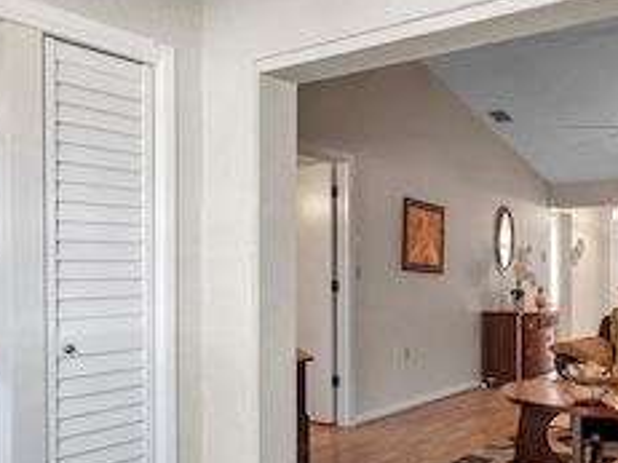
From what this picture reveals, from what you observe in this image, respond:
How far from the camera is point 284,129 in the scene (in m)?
2.92

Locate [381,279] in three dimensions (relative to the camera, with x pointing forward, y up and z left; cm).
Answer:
(551, -40, -59)

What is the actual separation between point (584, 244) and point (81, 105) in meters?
9.13

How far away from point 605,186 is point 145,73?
6603mm

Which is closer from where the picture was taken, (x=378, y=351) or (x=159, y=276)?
(x=159, y=276)

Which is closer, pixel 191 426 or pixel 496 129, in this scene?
pixel 191 426

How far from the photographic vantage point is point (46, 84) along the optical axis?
2.46 metres

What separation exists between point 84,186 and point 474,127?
194 inches

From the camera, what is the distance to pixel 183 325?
2826 millimetres

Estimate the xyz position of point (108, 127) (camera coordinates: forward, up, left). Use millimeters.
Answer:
(2637, 371, 726)

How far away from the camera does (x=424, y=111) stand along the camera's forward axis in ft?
19.5

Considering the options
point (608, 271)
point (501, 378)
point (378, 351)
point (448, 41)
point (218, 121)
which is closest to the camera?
point (448, 41)

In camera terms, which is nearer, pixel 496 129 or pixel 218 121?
pixel 218 121

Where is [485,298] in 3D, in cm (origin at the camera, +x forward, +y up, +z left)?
(701, -70, -181)

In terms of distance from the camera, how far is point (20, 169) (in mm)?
2359

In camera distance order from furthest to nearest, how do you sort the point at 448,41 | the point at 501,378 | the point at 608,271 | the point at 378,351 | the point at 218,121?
the point at 608,271, the point at 501,378, the point at 378,351, the point at 218,121, the point at 448,41

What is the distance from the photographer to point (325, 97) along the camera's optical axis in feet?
16.3

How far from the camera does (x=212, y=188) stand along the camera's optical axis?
9.51 ft

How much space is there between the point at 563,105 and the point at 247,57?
168 inches

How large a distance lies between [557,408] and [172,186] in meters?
2.23

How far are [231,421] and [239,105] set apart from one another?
1267 millimetres

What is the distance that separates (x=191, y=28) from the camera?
116 inches

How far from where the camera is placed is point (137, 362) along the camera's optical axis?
2692 mm
